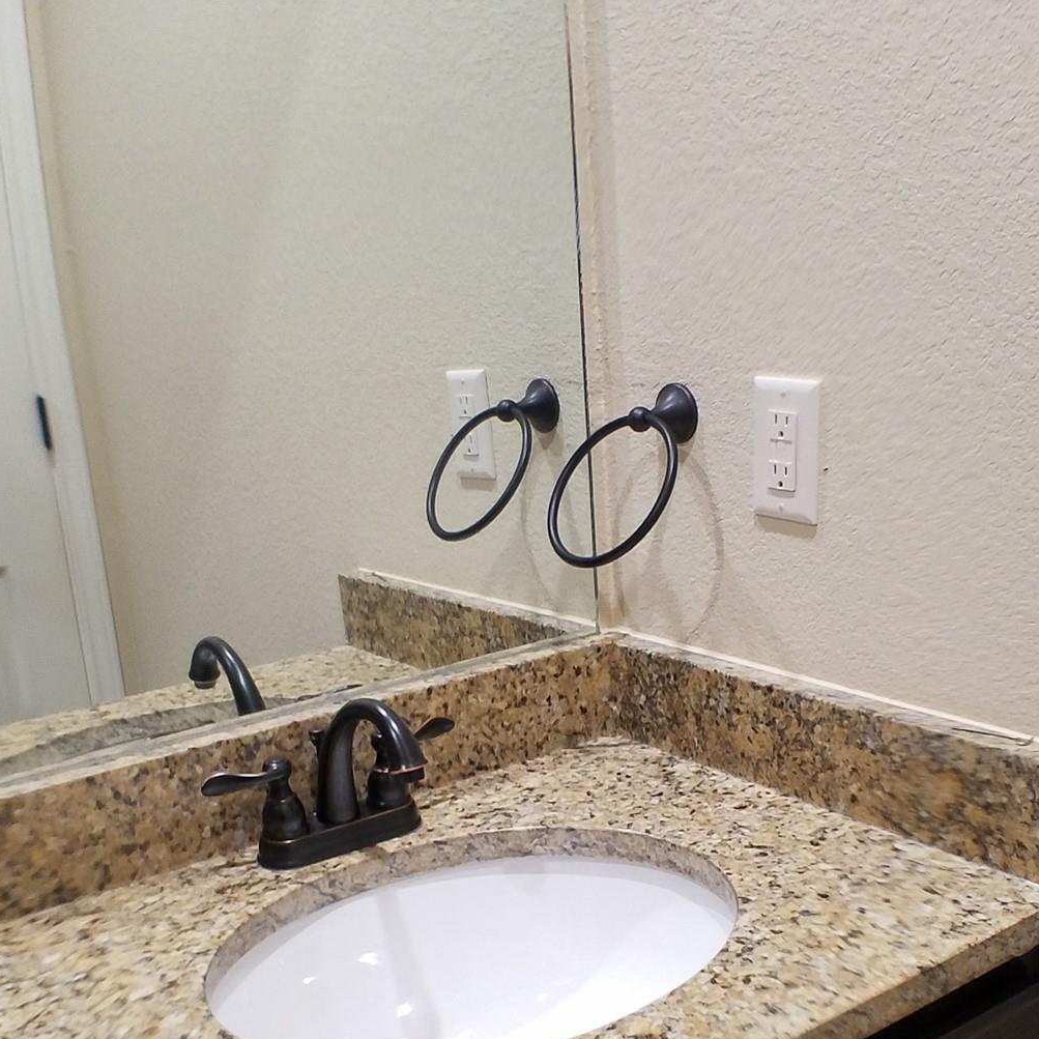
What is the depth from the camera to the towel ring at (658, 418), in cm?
141.7
